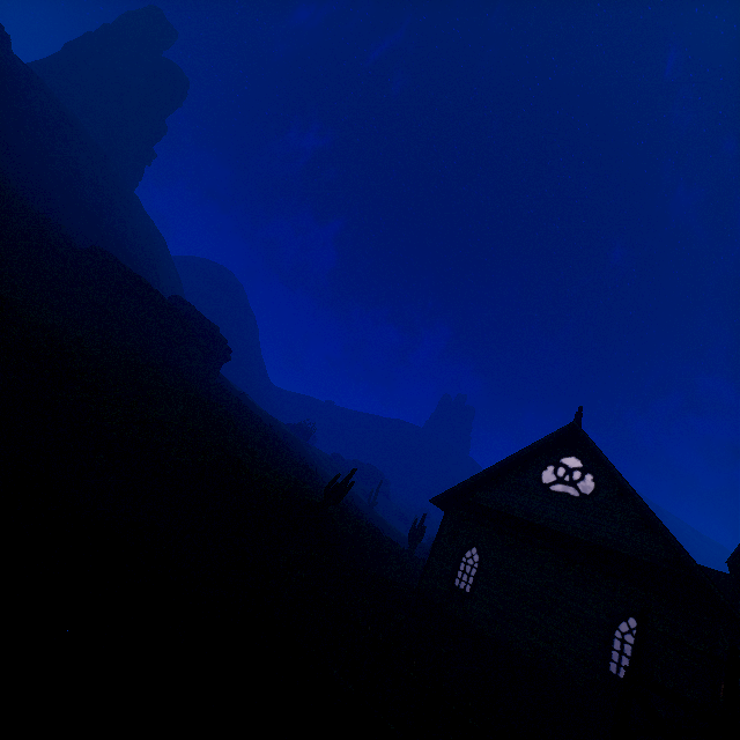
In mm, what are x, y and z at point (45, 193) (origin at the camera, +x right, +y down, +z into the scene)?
(-34159, -18571, 38969)

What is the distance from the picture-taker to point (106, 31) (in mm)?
58969

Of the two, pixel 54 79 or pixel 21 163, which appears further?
pixel 54 79

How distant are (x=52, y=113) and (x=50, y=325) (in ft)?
152

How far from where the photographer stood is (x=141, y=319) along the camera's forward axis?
30156 mm

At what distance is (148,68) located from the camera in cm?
6328

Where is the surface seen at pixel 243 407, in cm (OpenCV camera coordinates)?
(-1353, 401, 3953)

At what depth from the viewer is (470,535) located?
1719 centimetres

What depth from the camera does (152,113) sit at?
61938 millimetres

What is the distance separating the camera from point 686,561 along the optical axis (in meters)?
11.7

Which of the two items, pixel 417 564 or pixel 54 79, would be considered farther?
pixel 54 79

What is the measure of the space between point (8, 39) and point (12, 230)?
39664 mm

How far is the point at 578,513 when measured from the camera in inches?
590

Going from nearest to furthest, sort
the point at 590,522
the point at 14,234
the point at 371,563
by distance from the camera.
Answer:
the point at 590,522 < the point at 371,563 < the point at 14,234

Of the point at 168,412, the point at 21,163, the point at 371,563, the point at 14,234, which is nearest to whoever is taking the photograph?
the point at 168,412

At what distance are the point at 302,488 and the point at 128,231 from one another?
168 feet

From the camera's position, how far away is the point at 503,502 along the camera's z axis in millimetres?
17109

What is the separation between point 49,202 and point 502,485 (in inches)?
1993

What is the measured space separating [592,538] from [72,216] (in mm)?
55908

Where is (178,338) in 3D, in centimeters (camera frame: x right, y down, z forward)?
(-1802, -299, 3484)

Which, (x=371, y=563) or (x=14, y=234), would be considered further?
(x=14, y=234)

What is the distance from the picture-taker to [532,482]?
16797mm

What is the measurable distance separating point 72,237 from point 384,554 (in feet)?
140
